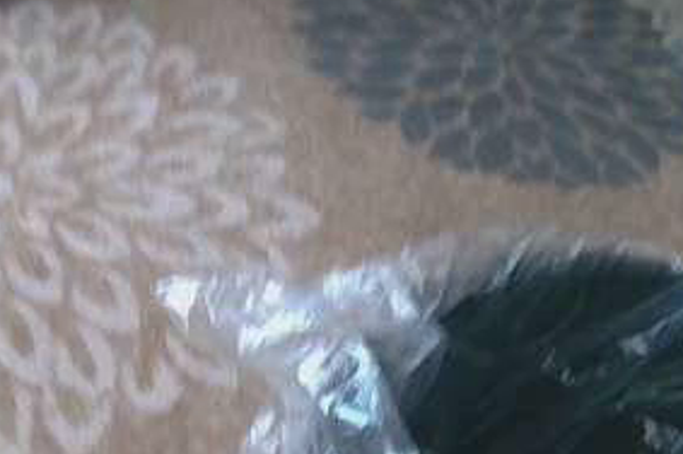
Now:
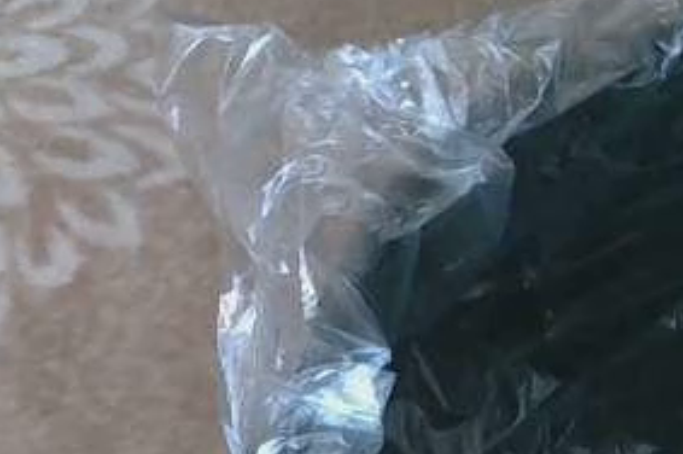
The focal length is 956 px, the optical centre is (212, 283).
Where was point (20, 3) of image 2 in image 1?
[160, 158]
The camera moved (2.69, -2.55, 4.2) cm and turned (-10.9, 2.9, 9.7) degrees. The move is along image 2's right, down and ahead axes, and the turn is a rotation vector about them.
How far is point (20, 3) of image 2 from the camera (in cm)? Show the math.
Match in image 1: (160, 158)
Lens distortion: small
Corrected for the turn = (160, 158) rotated by (10.9, -2.9, -9.7) degrees = (71, -19)
Parallax in x = 71 − 20 = 51 px
Pixels from centre = 71 − 212 = -141 px
Depth = (focal length × move right − pixels from centre × move ahead) / parallax = (956 × 2.69 − (-141) × 4.2) / 51 = (2571.64 − (-592.2)) / 51 = 3163.84 / 51 = 62.0 cm
